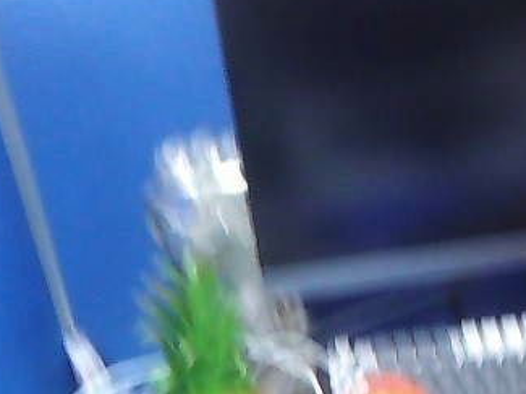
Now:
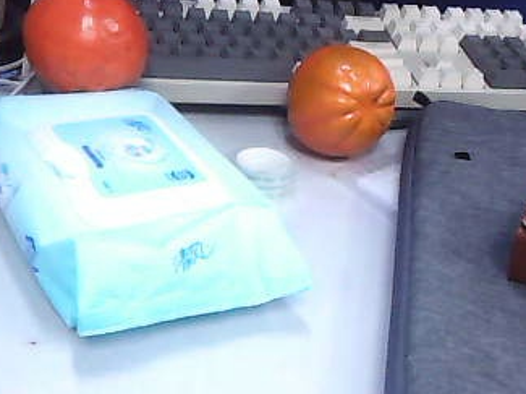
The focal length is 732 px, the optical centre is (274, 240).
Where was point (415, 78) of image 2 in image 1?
out of view
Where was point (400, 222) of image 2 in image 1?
out of view
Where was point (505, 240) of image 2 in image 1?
out of view
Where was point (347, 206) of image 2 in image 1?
out of view
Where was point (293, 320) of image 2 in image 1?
out of view
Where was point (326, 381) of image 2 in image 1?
out of view
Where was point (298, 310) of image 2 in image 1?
out of view
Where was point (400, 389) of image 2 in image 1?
out of view
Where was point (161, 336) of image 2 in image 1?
out of view
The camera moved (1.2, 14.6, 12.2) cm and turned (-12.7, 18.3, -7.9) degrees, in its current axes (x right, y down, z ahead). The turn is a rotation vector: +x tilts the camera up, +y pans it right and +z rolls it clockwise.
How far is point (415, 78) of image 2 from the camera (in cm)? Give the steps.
Match in image 1: out of view, so can't triangulate
Estimated depth ≈ 57.9 cm
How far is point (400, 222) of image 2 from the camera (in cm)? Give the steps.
Match in image 1: out of view, so can't triangulate
Estimated depth ≈ 43.3 cm
